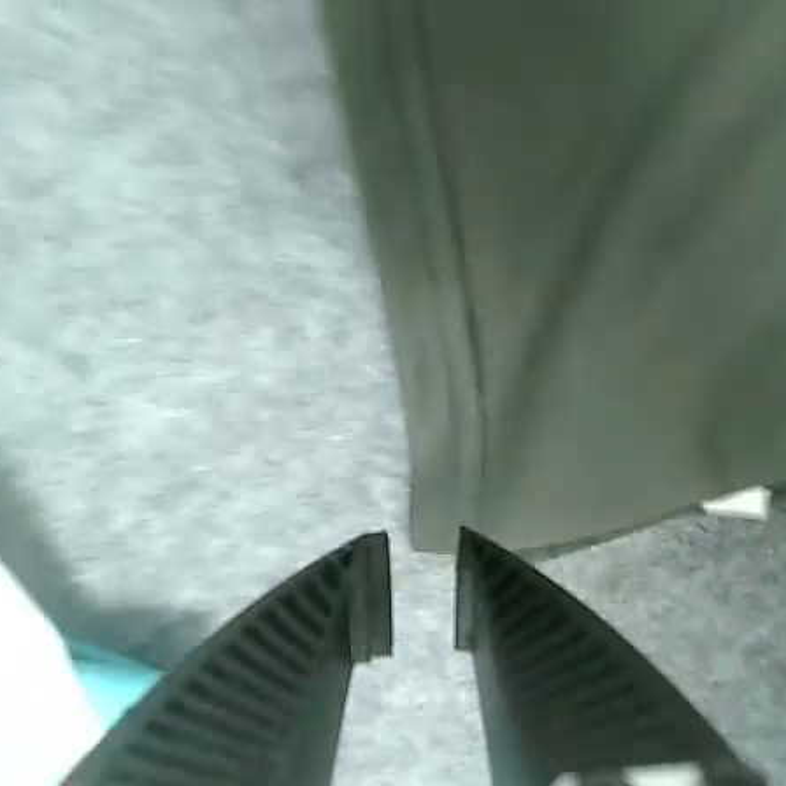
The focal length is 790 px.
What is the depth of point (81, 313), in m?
0.185
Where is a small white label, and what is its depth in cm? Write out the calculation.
Pixel: (734, 506)
Edges: (702, 503), (771, 503)
Size in pixels = 771 - 702 = 69 px
True size: about 1.7 cm
Depth = focal length * true size / size in pixels = 790 * 1.7 / 69 = 19.5 cm
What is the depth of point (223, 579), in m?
0.207
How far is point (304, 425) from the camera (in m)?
0.193
